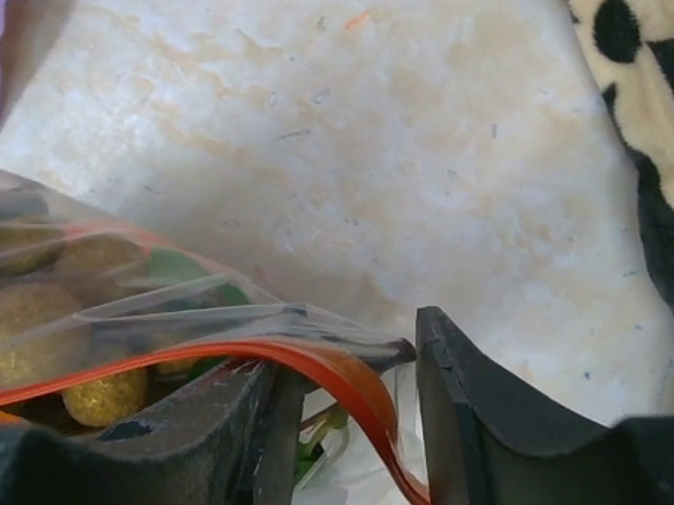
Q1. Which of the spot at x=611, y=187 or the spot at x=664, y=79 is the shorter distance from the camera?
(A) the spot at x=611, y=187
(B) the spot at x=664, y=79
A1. B

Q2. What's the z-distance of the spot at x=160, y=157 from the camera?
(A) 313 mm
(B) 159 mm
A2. A

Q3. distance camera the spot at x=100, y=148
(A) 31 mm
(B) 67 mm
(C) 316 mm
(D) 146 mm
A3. C

